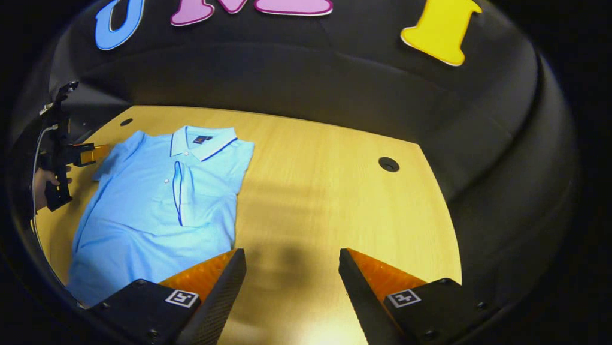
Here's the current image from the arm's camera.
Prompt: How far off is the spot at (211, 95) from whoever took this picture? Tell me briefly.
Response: About 488 mm from the camera.

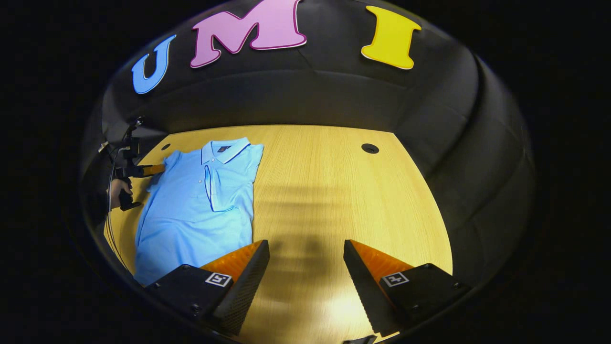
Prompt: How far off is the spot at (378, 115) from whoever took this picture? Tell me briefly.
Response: About 467 mm from the camera.

